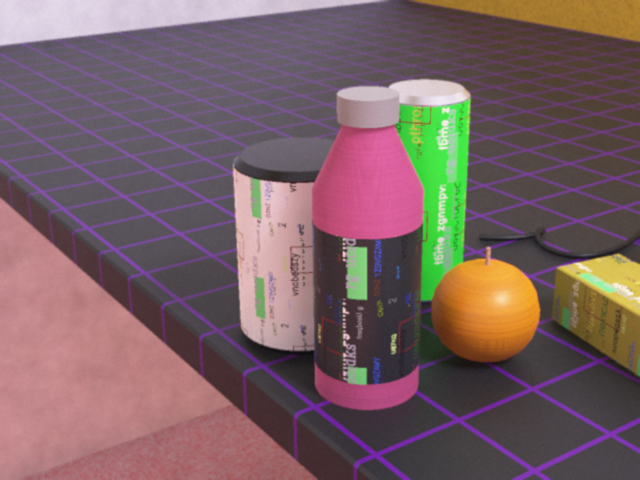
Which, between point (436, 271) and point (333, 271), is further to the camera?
point (436, 271)

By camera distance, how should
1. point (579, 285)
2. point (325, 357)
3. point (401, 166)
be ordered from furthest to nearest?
point (579, 285)
point (325, 357)
point (401, 166)

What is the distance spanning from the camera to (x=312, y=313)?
0.54 meters

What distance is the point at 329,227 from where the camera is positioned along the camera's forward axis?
46.7 cm

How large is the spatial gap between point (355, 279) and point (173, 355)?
1.38 metres

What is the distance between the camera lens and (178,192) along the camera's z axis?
0.82 metres

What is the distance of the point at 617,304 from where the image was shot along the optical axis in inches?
20.84

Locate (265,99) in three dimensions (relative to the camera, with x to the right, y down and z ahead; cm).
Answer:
(-6.3, -16.3, 111.8)

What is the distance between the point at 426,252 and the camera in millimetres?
592

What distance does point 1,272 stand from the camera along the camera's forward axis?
5.138 ft

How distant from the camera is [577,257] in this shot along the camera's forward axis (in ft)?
2.21

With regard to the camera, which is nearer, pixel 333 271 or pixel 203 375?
pixel 333 271

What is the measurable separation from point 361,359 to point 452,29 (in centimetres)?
113.5

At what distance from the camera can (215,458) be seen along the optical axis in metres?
1.75

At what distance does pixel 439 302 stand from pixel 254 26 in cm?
113.6

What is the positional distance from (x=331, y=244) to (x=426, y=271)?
0.14 m

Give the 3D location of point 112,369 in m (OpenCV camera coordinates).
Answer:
(-0.375, 0.234, 1.742)
